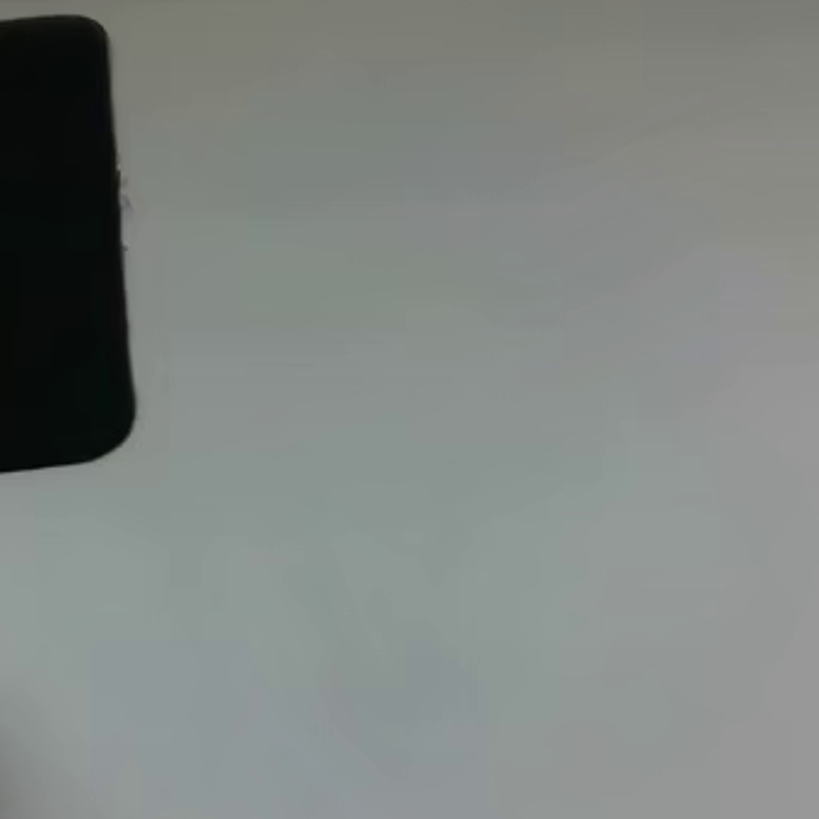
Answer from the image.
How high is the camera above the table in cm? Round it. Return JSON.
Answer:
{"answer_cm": 37}
